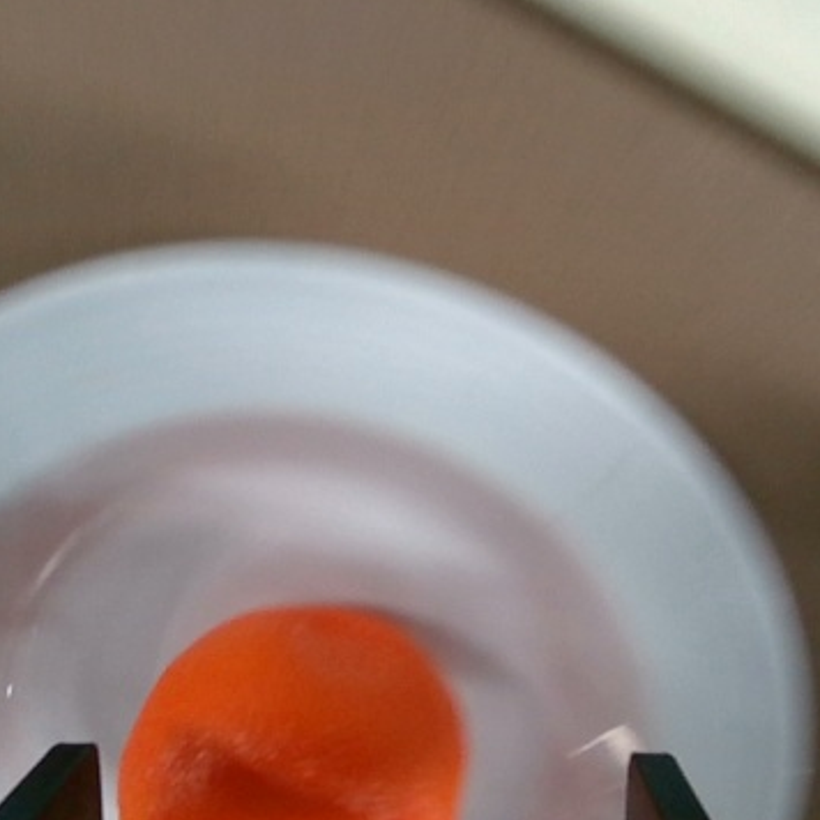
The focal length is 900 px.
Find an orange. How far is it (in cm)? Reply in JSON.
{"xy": [291, 788], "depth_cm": 15.7}
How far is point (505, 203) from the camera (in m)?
0.181
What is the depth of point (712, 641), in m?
0.182
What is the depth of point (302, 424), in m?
0.177
